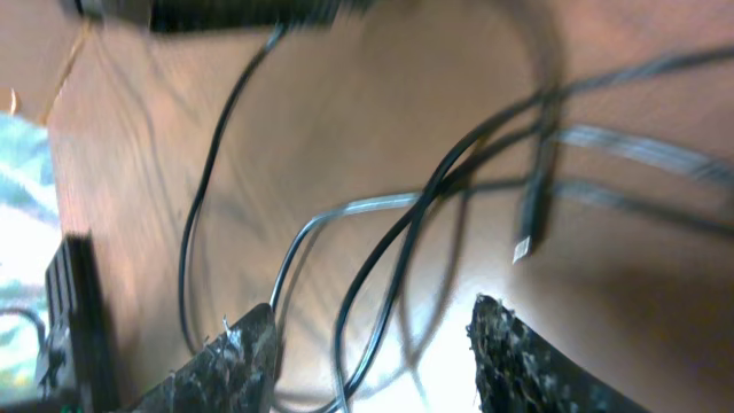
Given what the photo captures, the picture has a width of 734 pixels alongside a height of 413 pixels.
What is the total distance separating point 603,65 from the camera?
0.14m

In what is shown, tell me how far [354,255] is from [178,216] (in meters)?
0.19

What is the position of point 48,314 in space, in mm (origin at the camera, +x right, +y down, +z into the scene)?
(-320, 112, 374)

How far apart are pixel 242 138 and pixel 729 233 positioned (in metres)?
0.27

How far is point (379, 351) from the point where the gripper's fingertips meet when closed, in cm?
8.9

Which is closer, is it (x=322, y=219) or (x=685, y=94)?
(x=685, y=94)

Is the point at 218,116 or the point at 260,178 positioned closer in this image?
the point at 260,178

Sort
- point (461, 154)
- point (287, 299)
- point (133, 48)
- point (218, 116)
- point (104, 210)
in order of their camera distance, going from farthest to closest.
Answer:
point (133, 48) → point (104, 210) → point (218, 116) → point (287, 299) → point (461, 154)

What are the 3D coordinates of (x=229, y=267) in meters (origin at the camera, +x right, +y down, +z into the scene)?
(-0.092, 0.043, 0.255)

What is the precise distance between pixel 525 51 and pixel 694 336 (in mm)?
124

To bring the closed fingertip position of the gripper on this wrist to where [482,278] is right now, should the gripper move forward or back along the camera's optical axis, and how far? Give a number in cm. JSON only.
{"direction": "forward", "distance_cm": 6.0}

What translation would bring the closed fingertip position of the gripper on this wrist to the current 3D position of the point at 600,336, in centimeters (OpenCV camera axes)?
(8.2, 1.1, 3.3)

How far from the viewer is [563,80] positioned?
15.3 cm

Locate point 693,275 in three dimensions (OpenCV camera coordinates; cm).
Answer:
(10.5, 2.3, 11.7)

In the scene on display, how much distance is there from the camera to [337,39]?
0.786ft

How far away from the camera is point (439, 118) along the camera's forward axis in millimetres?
183

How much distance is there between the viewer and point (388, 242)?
185 mm

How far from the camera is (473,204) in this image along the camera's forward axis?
164 mm

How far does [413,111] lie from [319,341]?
13.1 cm

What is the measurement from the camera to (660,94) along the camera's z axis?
0.13 metres

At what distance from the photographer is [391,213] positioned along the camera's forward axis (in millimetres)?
188

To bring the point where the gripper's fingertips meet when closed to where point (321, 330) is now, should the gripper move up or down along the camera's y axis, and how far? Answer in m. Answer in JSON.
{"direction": "down", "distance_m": 0.032}

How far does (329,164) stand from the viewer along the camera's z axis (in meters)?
0.22

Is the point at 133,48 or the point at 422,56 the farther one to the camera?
the point at 133,48

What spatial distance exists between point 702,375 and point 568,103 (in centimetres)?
10.2

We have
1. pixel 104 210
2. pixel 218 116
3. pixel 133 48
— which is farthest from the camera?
pixel 133 48

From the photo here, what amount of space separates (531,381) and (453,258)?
0.336ft
